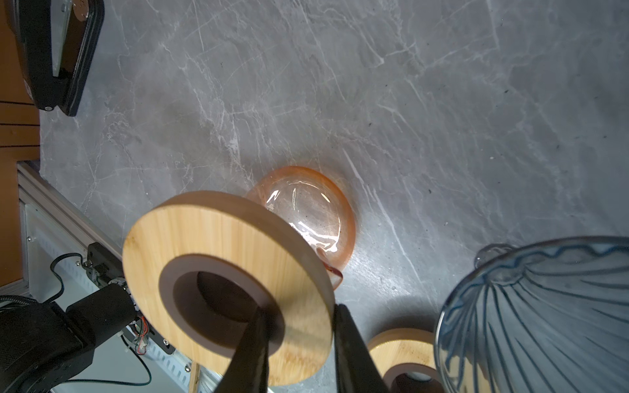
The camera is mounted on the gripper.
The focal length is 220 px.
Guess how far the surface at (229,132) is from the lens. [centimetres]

22.4cm

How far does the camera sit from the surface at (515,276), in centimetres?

15.7cm

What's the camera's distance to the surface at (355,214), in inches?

7.7in

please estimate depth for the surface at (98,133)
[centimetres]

29.8cm

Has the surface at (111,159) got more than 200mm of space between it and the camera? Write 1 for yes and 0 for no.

1

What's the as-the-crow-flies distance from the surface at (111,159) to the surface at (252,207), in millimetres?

330mm

